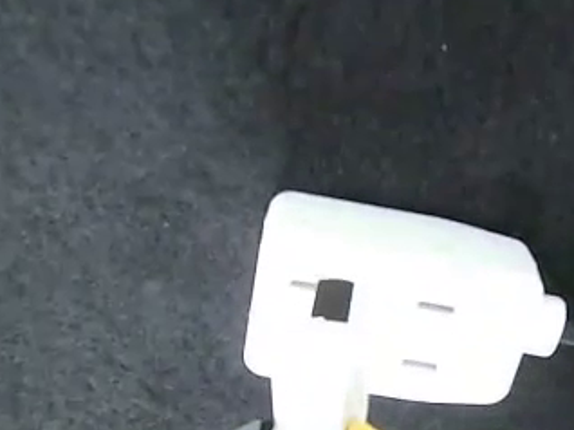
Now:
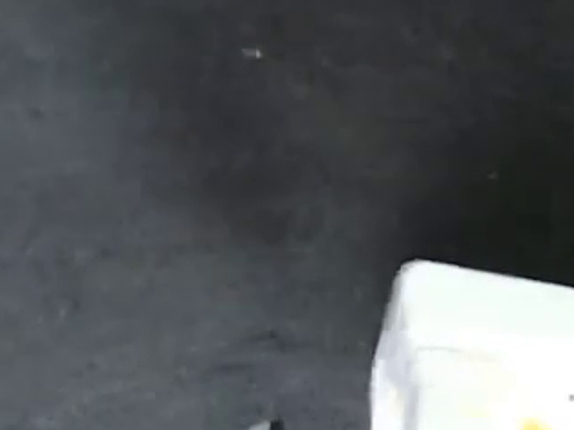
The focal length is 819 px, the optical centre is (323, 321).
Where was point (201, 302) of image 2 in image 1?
[137, 121]
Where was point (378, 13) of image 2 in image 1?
out of view
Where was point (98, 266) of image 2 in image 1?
[37, 57]
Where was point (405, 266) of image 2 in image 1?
moved
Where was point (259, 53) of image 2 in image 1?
out of view
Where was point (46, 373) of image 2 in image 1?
out of view
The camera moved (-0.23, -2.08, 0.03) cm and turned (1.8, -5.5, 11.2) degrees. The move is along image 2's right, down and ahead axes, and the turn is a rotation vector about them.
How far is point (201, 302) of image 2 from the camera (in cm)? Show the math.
Match in image 1: (137, 121)
Lens distortion: small
With the camera's turn undone = (137, 121) rotated by (-1.8, 5.5, -11.2) degrees = (187, 183)
Shift in y = 183 - 302 = -119 px
Pixels from centre = 183 - 321 = -138 px
Depth = (focal length · move down - pixels from centre · move ahead) / shift = (819 · (-2.08) - (-138) · 0.03) / (-119) = (-1703.52 - (-4.14)) / (-119) = -1699.38 / (-119) = 14.3 cm
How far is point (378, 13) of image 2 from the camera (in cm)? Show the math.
Match in image 1: out of view, so can't triangulate
Depth by eye ≈ 11.9 cm
